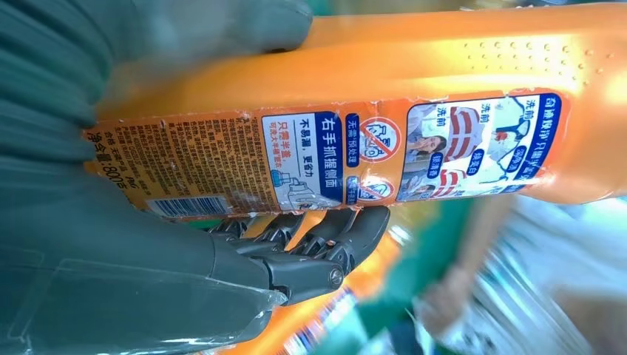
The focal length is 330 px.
What distance is the spot at (362, 100) from the camera at? Round it. Write numbers in words.
ten centimetres
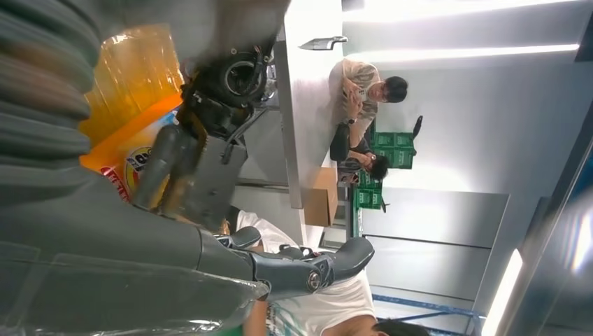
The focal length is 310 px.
What distance is the spot at (340, 144) from the camera at? Round it. Write numbers in words.
one hundred ninety-three centimetres
